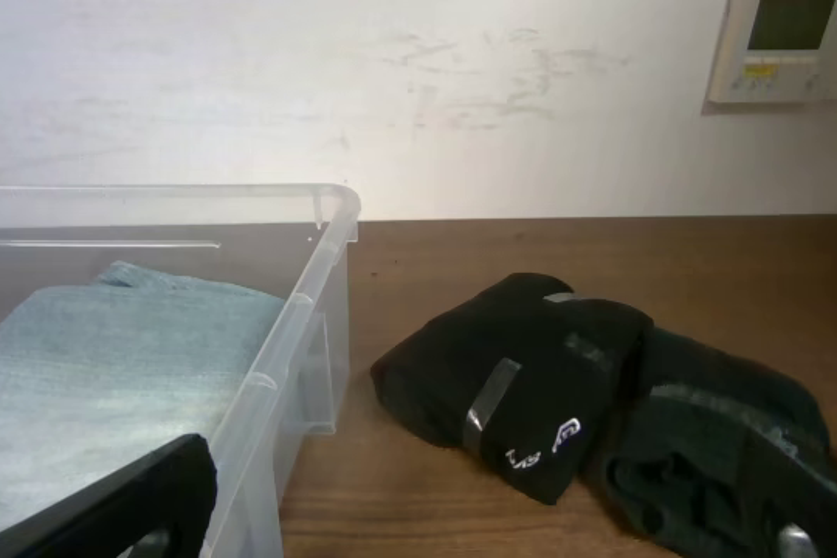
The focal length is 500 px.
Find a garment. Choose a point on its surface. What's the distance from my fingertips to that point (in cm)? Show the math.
Where the fingertips would meet: at (451, 462), depth ≈ 9.5 cm
Garment: at (527, 340), depth ≈ 32.7 cm
Forward = object depth − fingertip depth = 32.7 − 9.5 = 23.2 cm
Right of the fingertips ≈ 4.9 cm
Down from the fingertips ≈ 0.6 cm
Total distance = √(forward² + right² + down²) = √(23.2² + 4.9² + 0.6²) = 23.7 cm
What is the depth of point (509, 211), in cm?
62.8
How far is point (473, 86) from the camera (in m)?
0.552
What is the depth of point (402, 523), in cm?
26.9
